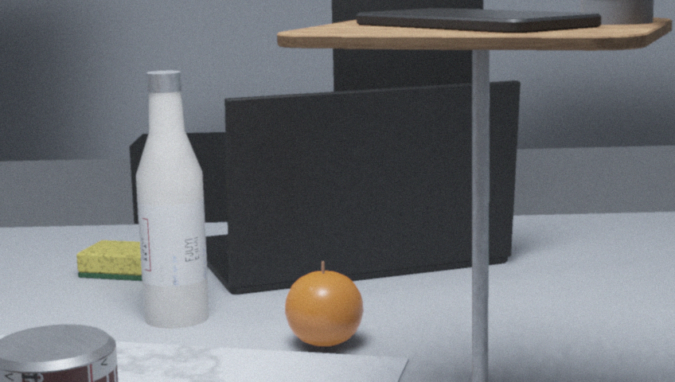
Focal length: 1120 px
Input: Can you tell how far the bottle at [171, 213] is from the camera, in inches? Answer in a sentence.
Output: It's roughly 39 in from the lens.
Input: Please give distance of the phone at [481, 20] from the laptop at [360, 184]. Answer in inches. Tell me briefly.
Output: Approximately 19 in.
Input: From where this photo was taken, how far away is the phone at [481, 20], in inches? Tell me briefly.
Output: Estimated at 25 in.
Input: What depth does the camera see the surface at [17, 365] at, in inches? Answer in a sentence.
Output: That's 24 in.
